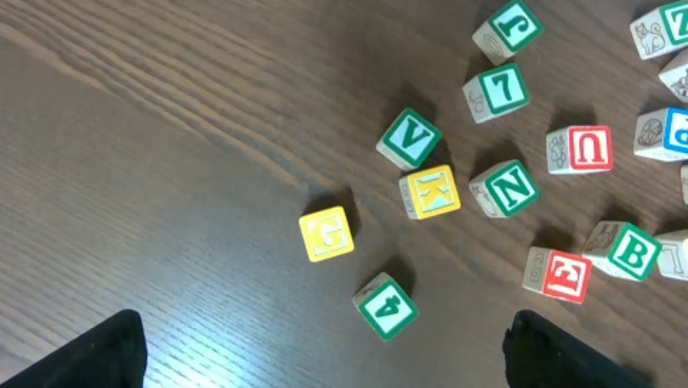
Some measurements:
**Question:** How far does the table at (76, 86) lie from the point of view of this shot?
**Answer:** Estimated at 324 mm.

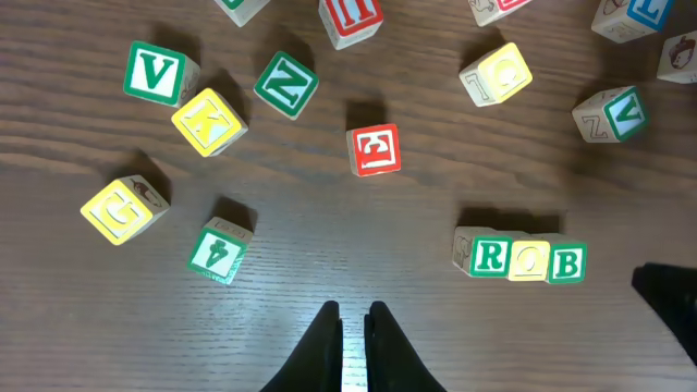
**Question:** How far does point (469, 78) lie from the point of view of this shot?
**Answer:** Estimated at 246 mm.

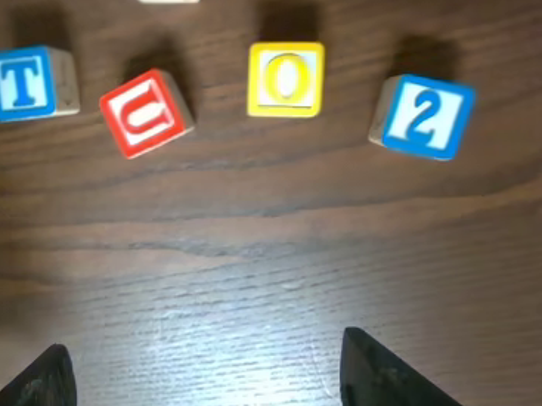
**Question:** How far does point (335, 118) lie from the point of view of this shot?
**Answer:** Estimated at 235 mm.

